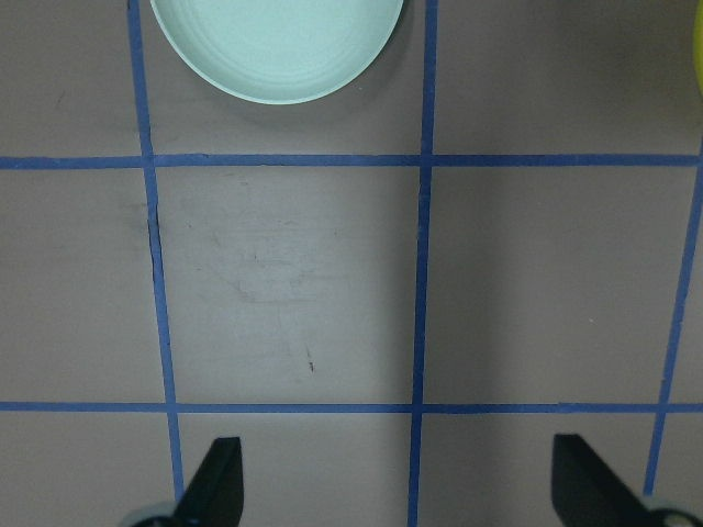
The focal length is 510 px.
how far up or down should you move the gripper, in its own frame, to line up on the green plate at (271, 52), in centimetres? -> 20.4 up
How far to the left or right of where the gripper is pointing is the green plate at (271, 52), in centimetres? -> 8.0 left
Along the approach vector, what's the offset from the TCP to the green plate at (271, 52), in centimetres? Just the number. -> 27.7
